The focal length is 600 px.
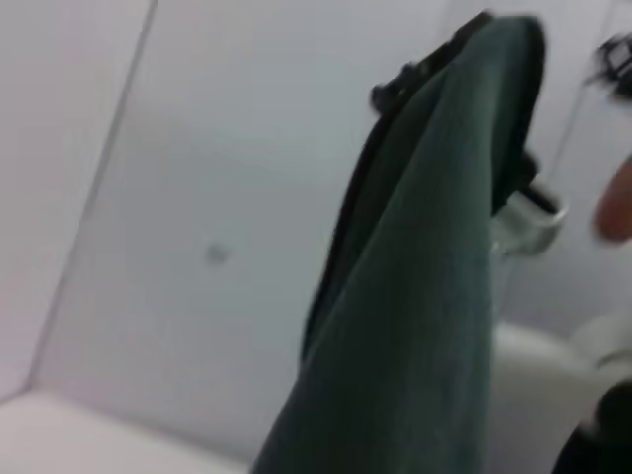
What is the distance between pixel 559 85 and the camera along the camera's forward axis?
2.780 ft

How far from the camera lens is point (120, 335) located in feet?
2.71

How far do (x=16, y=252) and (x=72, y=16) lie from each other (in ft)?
0.85

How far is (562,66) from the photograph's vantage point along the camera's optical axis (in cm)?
84.6

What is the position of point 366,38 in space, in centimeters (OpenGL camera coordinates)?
(7.6, 26.6, -79.7)

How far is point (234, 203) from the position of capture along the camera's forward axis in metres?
0.81

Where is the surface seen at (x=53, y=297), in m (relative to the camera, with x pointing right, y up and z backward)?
(-0.334, -0.076, -0.794)

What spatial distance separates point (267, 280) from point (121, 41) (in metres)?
0.35

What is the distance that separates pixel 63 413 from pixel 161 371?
130 millimetres

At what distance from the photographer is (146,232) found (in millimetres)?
813

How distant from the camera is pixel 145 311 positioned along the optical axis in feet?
2.71

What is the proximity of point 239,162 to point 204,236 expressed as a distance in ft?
0.36

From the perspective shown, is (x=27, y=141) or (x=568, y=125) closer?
(x=27, y=141)

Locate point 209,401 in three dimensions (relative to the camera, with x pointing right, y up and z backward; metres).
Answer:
(-0.138, -0.225, -0.839)

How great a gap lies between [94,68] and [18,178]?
0.16 m

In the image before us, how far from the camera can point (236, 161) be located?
808 millimetres

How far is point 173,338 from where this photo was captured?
830 mm

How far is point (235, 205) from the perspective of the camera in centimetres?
81.5

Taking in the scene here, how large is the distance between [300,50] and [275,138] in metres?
0.12
